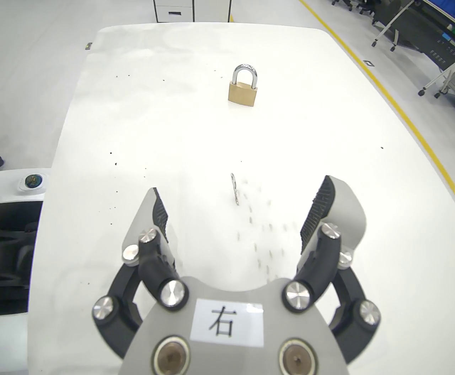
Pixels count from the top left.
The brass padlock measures 3.9cm across.
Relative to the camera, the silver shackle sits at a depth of 24.0cm.
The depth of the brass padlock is 26.6cm.
